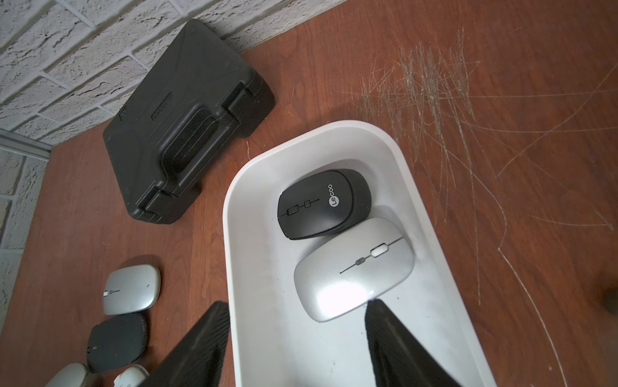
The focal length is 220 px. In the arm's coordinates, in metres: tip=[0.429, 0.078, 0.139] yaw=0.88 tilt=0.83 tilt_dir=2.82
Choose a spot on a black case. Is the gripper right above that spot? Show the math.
Black case: pixel (202, 98)
Spot straight below the gripper: (344, 288)
Gap right in the image ≈ -0.155 m
Gap up in the image ≈ 0.198 m
Image right, in the arm's axes = (cos(yaw), sin(yaw)) = (cos(0.88), sin(0.88)) = (0.637, 0.771)
Image up, in the arm's axes = (-sin(yaw), cos(yaw)) = (-0.771, 0.637)
Move = gap right × image right + gap up × image up = -0.155 × (0.637, 0.771) + 0.198 × (-0.771, 0.637) = (-0.251, 0.007) m
Target = tip + move = (0.429, 0.078) + (-0.251, 0.007) = (0.178, 0.085) m
Distance to move = √((-0.251)² + 0.007²) = 0.251 m
Lined up (within 0.02 m)? 0.251 ≥ 0.02, so no
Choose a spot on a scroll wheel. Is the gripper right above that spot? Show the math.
Scroll wheel: pixel (376, 252)
Spot straight below the gripper: (344, 288)
Gap right in the image ≈ 0.029 m
Gap up in the image ≈ 0.028 m
Image right, in the arm's axes = (cos(yaw), sin(yaw)) = (cos(0.88), sin(0.88)) = (0.637, 0.771)
Image up, in the arm's axes = (-sin(yaw), cos(yaw)) = (-0.771, 0.637)
Move = gap right × image right + gap up × image up = 0.029 × (0.637, 0.771) + 0.028 × (-0.771, 0.637) = (-0.003, 0.040) m
Target = tip + move = (0.429, 0.078) + (-0.003, 0.040) = (0.426, 0.118) m
Distance to move = √((-0.003)² + 0.040²) = 0.040 m
Lined up (within 0.02 m)? 0.040 ≥ 0.02, so no
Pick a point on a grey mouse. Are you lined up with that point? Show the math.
Grey mouse: pixel (134, 284)
Spot straight below the gripper: (344, 288)
Gap right in the image ≈ -0.291 m
Gap up in the image ≈ -0.009 m
Image right, in the arm's axes = (cos(yaw), sin(yaw)) = (cos(0.88), sin(0.88)) = (0.637, 0.771)
Image up, in the arm's axes = (-sin(yaw), cos(yaw)) = (-0.771, 0.637)
Move = gap right × image right + gap up × image up = -0.291 × (0.637, 0.771) + (-0.009) × (-0.771, 0.637) = (-0.178, -0.230) m
Target = tip + move = (0.429, 0.078) + (-0.178, -0.230) = (0.251, -0.152) m
Distance to move = √((-0.178)² + (-0.230)²) = 0.291 m
Lined up (within 0.02 m)? 0.291 ≥ 0.02, so no
